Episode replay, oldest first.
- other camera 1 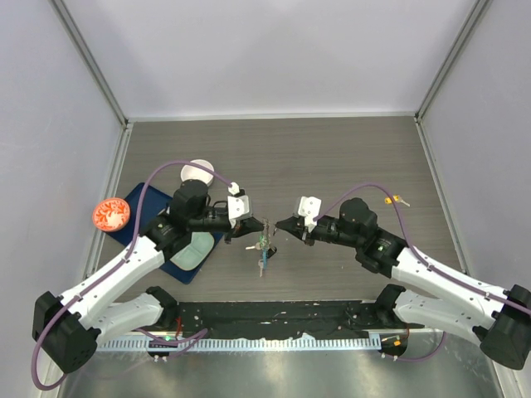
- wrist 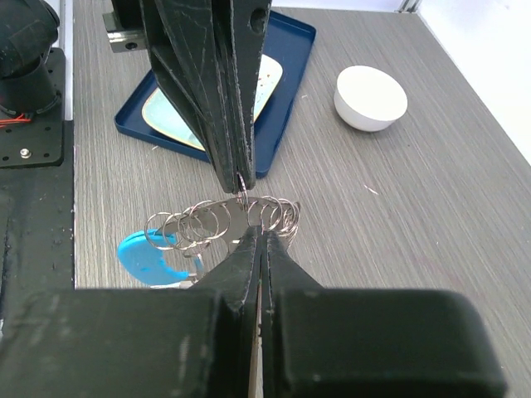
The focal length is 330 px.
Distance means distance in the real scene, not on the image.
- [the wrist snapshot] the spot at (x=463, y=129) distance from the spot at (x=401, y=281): 13in
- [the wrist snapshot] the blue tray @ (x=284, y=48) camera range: 22in
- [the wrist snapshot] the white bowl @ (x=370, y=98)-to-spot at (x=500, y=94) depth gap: 4in
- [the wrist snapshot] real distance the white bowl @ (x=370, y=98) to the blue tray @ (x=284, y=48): 7in
